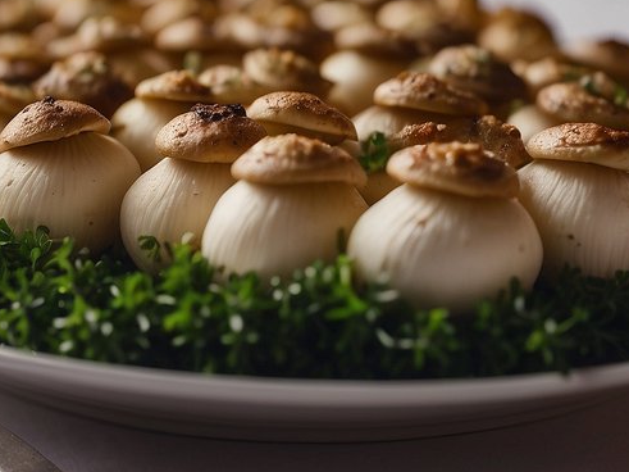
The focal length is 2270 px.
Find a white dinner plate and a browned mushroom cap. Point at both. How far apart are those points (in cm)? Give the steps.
White dinner plate: pixel (279, 395), depth ≈ 55.7 cm
Browned mushroom cap: pixel (454, 169), depth ≈ 59.2 cm
Difference across the image ≈ 7.3 cm
Depth difference = 59.2 - 55.7 = 3.5 cm
Straight-line distance = √(difference across the image² + depth difference²) = √(7.3² + 3.5²) = 8.1 cm
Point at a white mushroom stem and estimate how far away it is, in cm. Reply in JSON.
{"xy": [446, 246], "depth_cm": 58.8}
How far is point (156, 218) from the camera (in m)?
0.633
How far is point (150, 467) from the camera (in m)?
0.604
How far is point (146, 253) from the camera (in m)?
0.626
